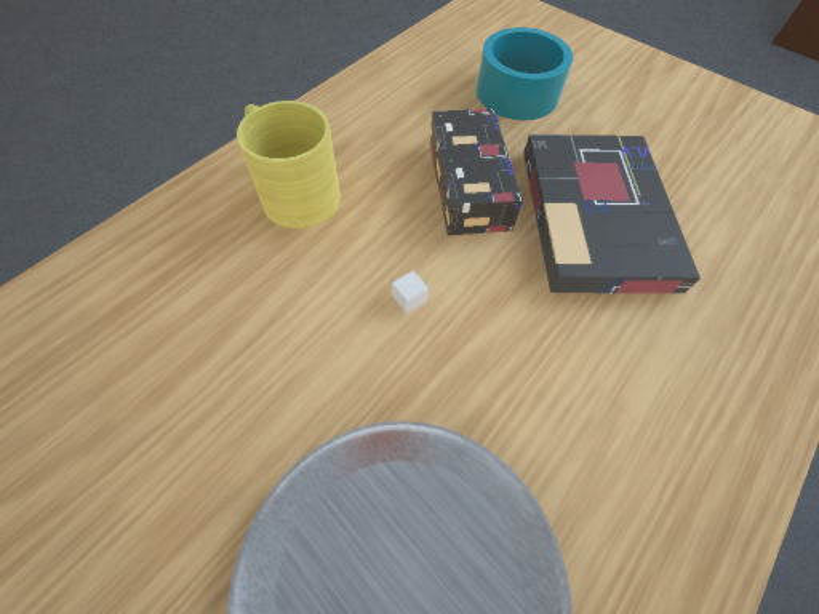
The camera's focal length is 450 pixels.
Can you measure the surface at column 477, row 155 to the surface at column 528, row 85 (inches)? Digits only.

4.7

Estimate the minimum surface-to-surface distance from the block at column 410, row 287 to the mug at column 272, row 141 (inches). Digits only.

4.0

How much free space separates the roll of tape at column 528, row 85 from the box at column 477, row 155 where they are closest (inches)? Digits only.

1.8

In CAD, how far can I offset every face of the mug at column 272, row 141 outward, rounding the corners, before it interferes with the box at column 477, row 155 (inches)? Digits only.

3.7

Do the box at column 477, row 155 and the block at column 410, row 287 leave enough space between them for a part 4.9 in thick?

no

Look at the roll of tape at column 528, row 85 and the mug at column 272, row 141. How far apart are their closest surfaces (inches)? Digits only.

7.8

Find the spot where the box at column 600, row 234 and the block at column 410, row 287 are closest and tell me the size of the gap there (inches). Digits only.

4.1

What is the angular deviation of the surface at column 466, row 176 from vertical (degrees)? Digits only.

90

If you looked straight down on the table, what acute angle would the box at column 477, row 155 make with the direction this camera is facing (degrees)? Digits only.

8

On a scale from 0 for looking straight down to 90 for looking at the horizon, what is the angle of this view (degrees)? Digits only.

30

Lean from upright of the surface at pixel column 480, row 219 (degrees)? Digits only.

0

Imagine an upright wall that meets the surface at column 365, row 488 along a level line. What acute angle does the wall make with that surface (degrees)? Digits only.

90

